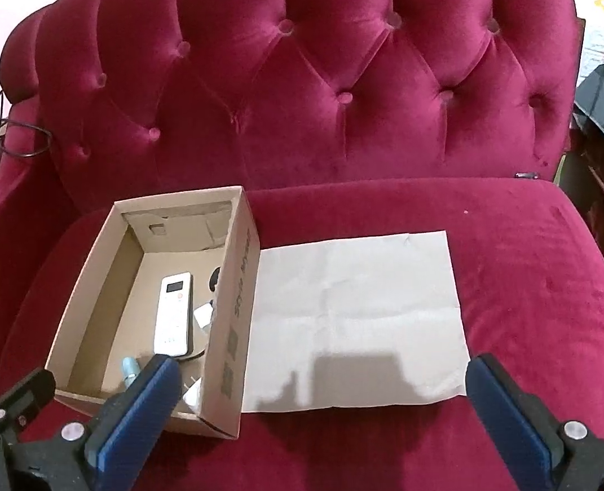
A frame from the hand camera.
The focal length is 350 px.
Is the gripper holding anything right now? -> No, the gripper is open with nothing held between its fingers.
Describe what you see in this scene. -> An open cardboard box sits on a red tufted velvet sofa, with a white remote-like device and a few smaller items inside it. To the right of the box lies a flat, creased, pale sheet that looks like paper or cloth. Two dark gripper fingers with blue pads reach in from the bottom corners.
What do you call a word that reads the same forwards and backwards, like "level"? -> It is called a palindrome.
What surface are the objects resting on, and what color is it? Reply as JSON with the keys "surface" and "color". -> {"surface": "sofa seat", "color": "red"}
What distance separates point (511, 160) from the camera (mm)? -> 558 millimeters.
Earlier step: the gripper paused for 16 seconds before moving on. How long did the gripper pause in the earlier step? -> It paused for 16 seconds.
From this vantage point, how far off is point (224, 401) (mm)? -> 319 millimeters.
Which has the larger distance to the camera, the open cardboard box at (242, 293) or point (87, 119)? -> Point (87, 119).
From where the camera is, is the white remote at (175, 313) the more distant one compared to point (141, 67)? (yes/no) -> No.
